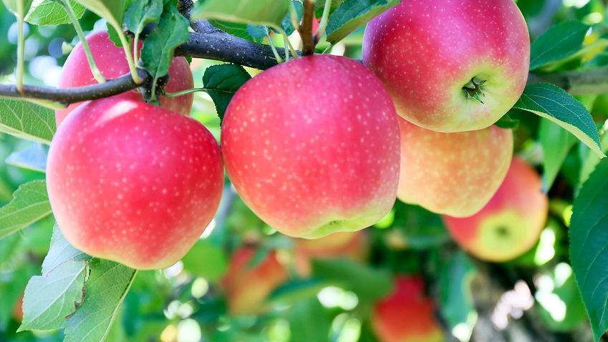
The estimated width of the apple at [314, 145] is 76 millimetres.
